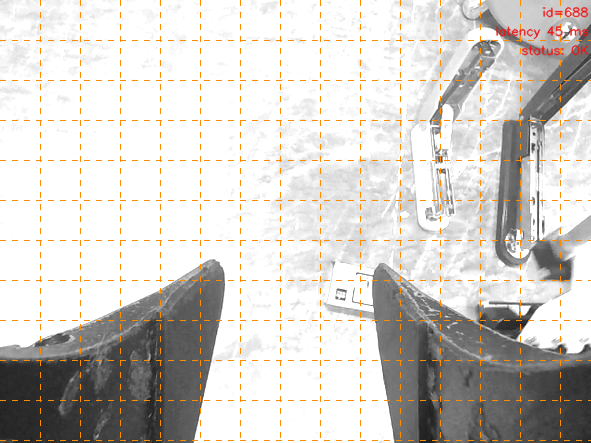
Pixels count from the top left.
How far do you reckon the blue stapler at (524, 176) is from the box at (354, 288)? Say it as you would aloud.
twenty-one centimetres

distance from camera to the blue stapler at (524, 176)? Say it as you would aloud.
thirty-eight centimetres

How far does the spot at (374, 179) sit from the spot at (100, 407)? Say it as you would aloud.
thirty-four centimetres

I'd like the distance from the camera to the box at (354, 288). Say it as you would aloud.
thirty-four centimetres

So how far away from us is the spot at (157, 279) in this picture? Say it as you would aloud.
thirty-three centimetres

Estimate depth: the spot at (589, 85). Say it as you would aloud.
forty-five centimetres

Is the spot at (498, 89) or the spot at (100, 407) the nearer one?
the spot at (100, 407)

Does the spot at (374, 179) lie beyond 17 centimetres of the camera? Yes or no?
yes

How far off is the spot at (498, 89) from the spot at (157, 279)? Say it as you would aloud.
thirty-nine centimetres

